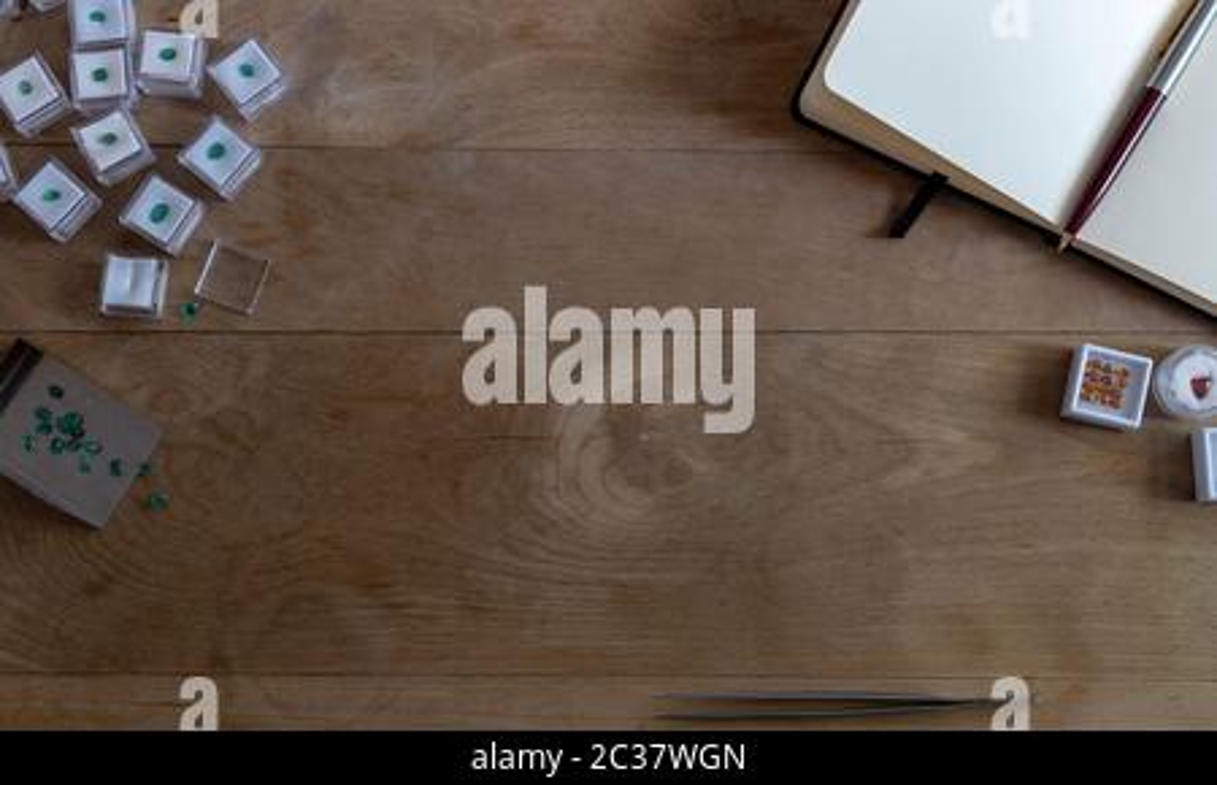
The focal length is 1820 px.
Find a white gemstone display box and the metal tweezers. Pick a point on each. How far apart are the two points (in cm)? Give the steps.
White gemstone display box: at (1107, 388), depth ≈ 83.0 cm
Metal tweezers: at (815, 705), depth ≈ 82.9 cm
Offset across the image ≈ 19.7 cm
Depth offset = 83.0 - 82.9 = 0.1 cm
Total distance = sqrt(offset across the image^2 + depth offset^2) = sqrt(19.7^2 + 0.1^2) = 19.7 cm
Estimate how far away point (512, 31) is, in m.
0.85
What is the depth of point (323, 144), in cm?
84.4
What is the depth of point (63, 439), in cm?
82.9
